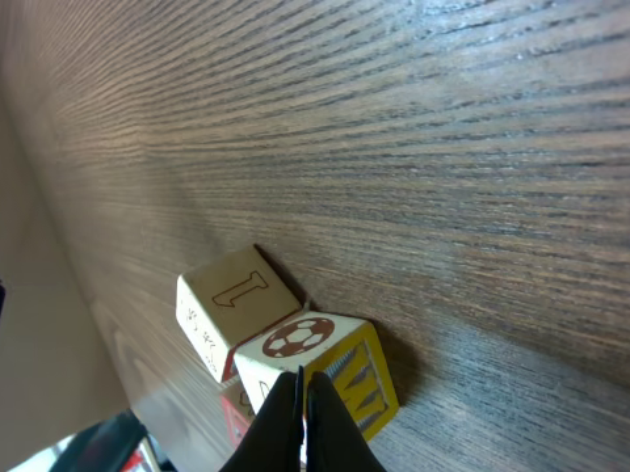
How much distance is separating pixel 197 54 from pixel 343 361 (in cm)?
9.8

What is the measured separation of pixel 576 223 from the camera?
65mm

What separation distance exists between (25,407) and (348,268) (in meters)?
0.652

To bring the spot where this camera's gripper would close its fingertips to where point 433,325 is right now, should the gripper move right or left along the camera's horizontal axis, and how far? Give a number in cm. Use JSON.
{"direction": "right", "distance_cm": 2.9}

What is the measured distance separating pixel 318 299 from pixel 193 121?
0.242ft

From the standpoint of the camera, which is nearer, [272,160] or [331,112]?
[331,112]

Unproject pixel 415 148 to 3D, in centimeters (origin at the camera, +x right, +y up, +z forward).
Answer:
(1.9, 1.6, 8.0)

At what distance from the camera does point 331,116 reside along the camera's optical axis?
0.092 meters

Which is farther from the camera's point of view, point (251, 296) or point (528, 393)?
point (251, 296)

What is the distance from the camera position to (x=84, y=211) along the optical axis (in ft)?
1.155

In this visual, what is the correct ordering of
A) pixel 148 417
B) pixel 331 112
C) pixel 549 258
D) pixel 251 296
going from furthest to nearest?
1. pixel 148 417
2. pixel 251 296
3. pixel 331 112
4. pixel 549 258

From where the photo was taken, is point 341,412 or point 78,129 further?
point 78,129

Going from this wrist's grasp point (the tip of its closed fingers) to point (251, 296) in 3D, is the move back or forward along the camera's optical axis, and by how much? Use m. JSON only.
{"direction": "forward", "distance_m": 0.040}

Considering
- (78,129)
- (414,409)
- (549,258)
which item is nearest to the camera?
(549,258)

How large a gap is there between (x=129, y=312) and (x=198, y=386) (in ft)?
0.431

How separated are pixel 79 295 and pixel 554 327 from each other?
64.9 centimetres

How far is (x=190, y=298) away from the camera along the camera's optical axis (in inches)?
5.22

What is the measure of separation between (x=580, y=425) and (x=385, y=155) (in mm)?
62

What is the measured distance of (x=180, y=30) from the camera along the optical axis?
0.128m

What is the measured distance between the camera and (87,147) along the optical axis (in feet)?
0.884

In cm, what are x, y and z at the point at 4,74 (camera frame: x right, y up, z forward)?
(-31.1, 16.2, 41.3)

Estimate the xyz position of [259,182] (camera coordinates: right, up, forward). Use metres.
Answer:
(-0.017, 0.016, 0.126)

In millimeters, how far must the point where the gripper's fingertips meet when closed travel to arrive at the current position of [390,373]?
32

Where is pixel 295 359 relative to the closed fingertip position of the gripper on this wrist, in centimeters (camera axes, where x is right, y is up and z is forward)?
(-0.2, 0.4, 1.1)

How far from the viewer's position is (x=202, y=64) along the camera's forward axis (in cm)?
12.6

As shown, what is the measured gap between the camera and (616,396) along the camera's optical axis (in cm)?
7.2

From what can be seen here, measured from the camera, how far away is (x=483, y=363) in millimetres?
90
